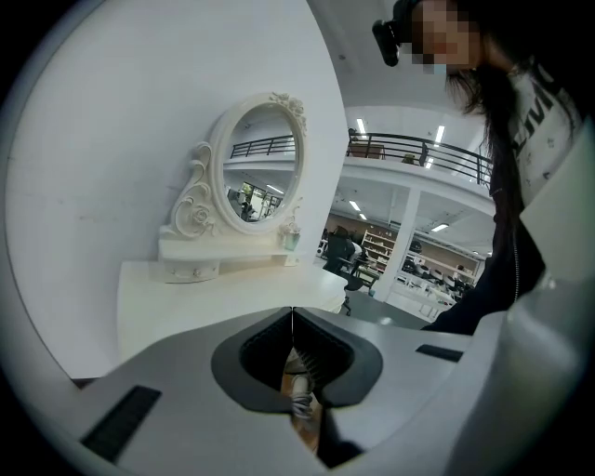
the depth at the spot at pixel (204, 284) in millimeters?
370
Quick one: depth of the spot at pixel (251, 225) in millimeters?
609
Pick the farther one: the spot at pixel (338, 265) or the spot at pixel (306, 228).
spot at pixel (338, 265)
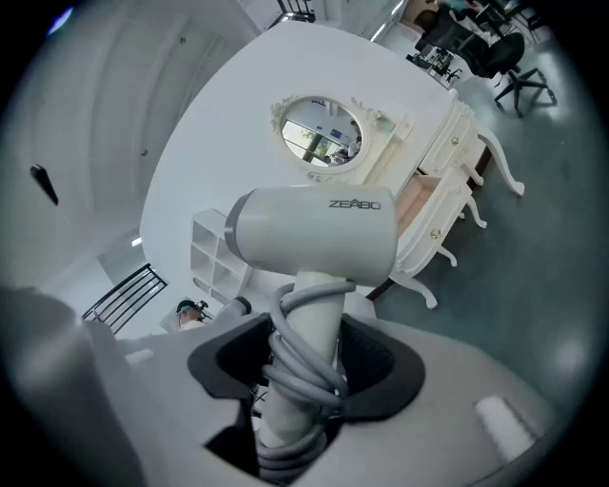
the depth at the spot at pixel (224, 166) in millimeters?
1028
Quick one: depth of the handle at pixel (325, 318) in millimeters?
85
Pick the farther one: the spot at pixel (282, 229) or the spot at pixel (243, 123).
spot at pixel (243, 123)
